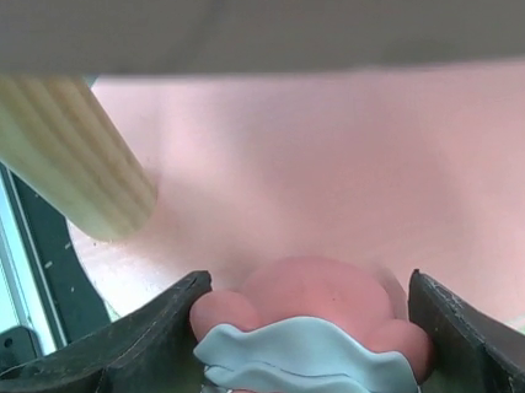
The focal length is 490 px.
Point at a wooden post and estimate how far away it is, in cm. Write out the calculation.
Pixel: (53, 154)
Opposite edges: (10, 169), (85, 80)
Span in the image = sqrt((85 - 10)^2 + (169 - 80)^2) = 116 px
True span: about 3.0 cm
Depth = focal length * true span / span in the image = 490 * 3.0 / 116 = 12.7 cm
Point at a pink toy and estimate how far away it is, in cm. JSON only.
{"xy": [299, 315], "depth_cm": 10.9}
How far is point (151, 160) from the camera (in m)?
0.183
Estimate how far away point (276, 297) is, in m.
0.112
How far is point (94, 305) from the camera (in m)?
0.365
